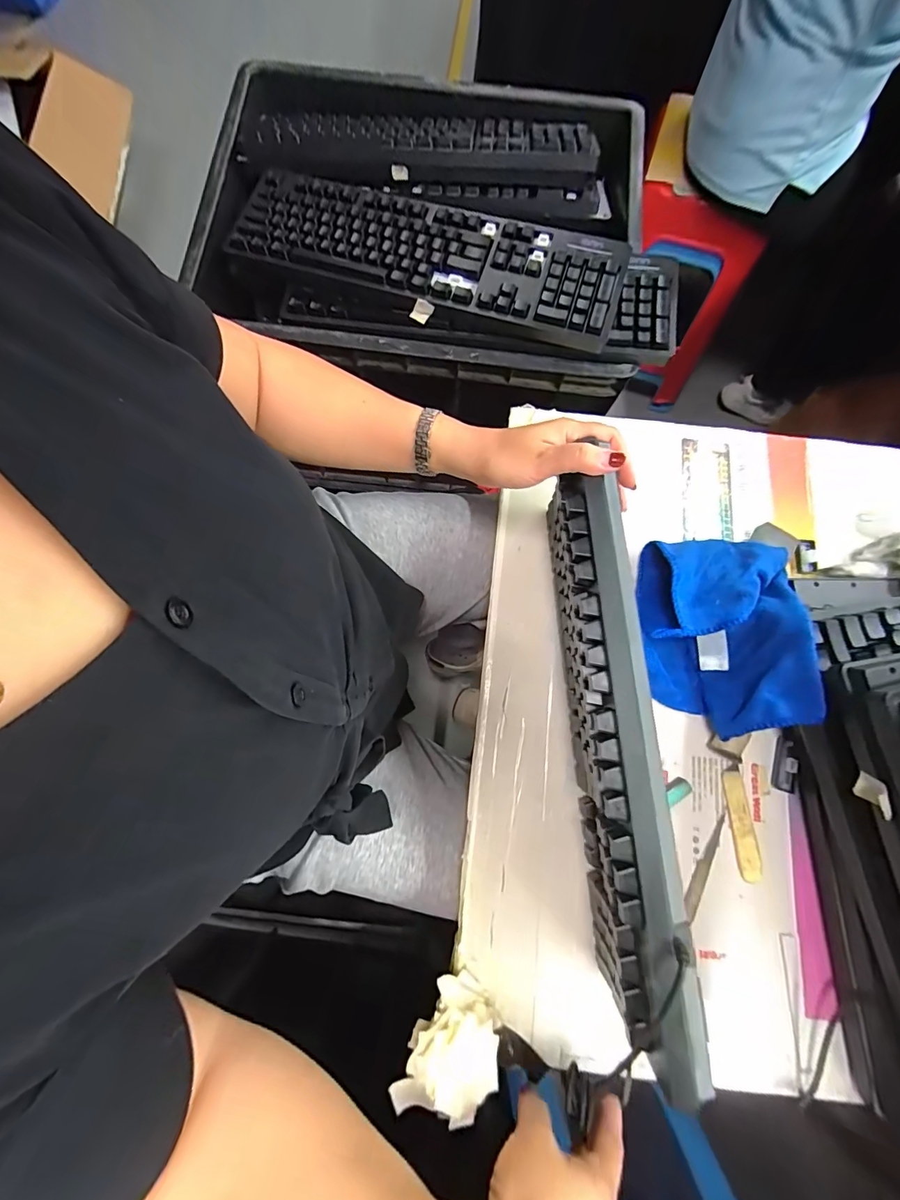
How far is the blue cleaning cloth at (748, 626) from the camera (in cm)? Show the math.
Opposite edges: (725, 540), (725, 741)
Real span: about 19.3 cm
Span in pixels = 741 - 540 = 201 px
Focal length: about 430 px
Distance from the camera = focal length * real span / span in pixels = 430 * 19.3 / 201 = 41.3 cm
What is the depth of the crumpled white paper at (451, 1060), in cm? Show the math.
Opposite edges: (461, 970), (405, 1111)
Real span: about 12.1 cm
Span in pixels = sqrt((461 - 405)^2 + (1111 - 970)^2) = 152 px
Distance from the camera = focal length * real span / span in pixels = 430 * 12.1 / 152 = 34.2 cm
